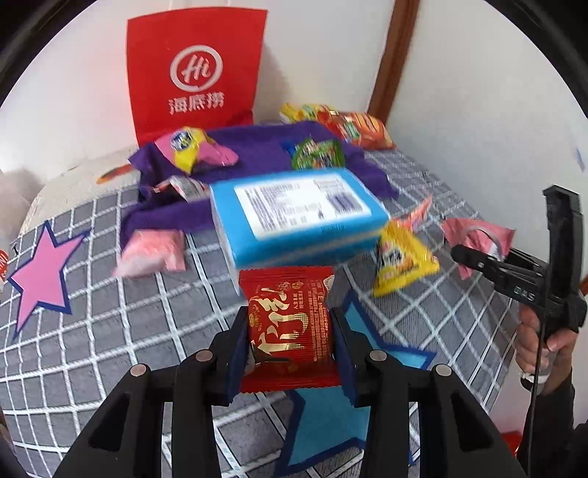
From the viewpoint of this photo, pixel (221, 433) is 0.11 m away.
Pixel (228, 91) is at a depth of 0.31 m.
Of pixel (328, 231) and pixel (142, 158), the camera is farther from pixel (142, 158).
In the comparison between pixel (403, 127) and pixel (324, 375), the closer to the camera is pixel (324, 375).
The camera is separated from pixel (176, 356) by 0.15 m.
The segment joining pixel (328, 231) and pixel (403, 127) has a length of 0.66 m.
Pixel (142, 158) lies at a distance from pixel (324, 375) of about 0.35 m.
